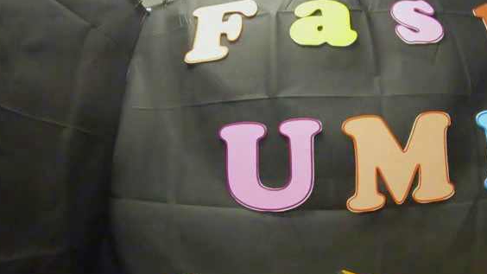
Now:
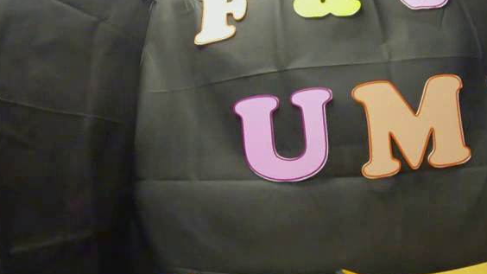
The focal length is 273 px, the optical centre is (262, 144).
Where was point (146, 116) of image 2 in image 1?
[127, 131]
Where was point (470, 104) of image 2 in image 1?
[456, 141]
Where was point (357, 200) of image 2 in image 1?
[339, 232]
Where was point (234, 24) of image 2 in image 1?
[227, 45]
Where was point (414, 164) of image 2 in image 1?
[398, 199]
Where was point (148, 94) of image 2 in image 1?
[132, 109]
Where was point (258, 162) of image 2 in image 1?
[240, 190]
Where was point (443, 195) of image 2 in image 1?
[424, 230]
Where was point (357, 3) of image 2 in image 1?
[353, 34]
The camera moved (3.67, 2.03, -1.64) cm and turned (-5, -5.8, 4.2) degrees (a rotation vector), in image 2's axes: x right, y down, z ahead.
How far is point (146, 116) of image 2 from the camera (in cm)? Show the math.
Match in image 1: (127, 131)
Lens distortion: too large to triangulate
Depth by eye: about 98.1 cm
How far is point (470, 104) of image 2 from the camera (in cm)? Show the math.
Match in image 1: (456, 141)
Lens distortion: too large to triangulate
Depth by eye: about 60.2 cm
